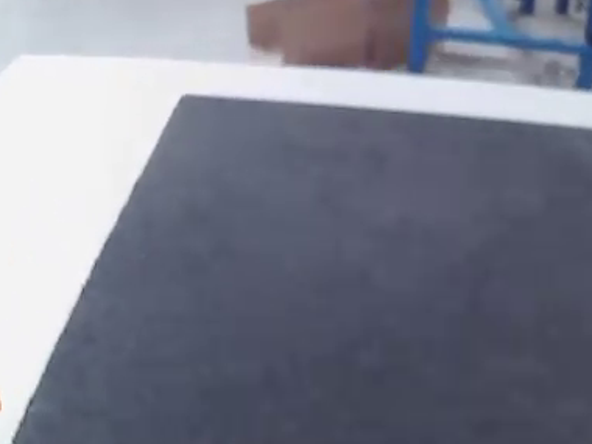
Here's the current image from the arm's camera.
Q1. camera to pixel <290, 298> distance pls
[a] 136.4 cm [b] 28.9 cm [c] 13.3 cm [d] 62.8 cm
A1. [d]

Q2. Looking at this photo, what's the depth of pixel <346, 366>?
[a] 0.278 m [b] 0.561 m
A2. [b]

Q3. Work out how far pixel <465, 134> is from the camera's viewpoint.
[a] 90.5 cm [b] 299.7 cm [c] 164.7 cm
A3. [a]

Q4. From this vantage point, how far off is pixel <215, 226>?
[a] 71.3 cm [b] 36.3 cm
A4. [a]

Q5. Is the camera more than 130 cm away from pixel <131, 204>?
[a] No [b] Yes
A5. [a]

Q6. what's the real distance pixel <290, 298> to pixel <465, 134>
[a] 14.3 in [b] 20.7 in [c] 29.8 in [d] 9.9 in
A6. [a]

